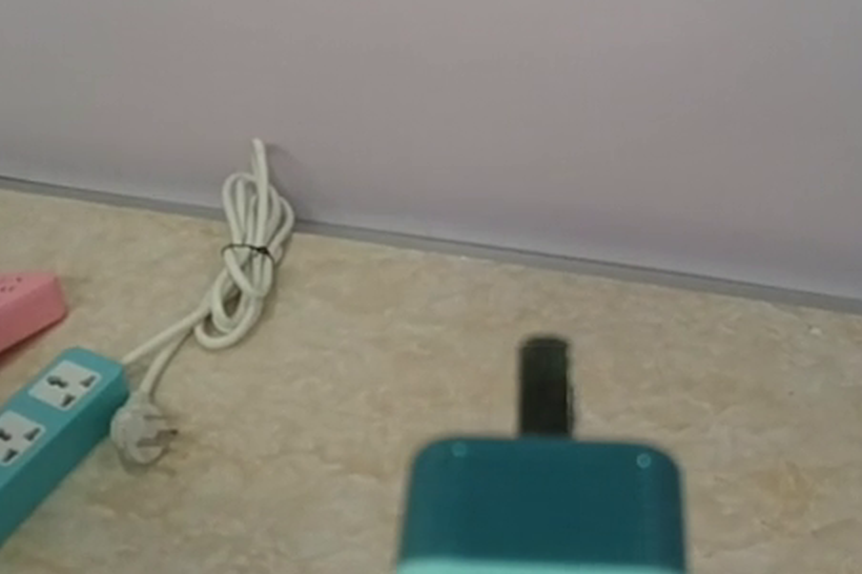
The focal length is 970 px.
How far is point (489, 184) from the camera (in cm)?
71.0
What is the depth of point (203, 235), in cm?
73.0
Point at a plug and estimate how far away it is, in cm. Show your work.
Location: (143, 437)
Edges: (117, 449), (161, 412)
Apparent span = √((161 - 117)² + (449 - 412)²) = 57 px
Real span ≈ 3.3 cm
Distance from the camera = focal length · real span / apparent span = 970 · 3.3 / 57 = 56.2 cm
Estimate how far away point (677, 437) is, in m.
0.56
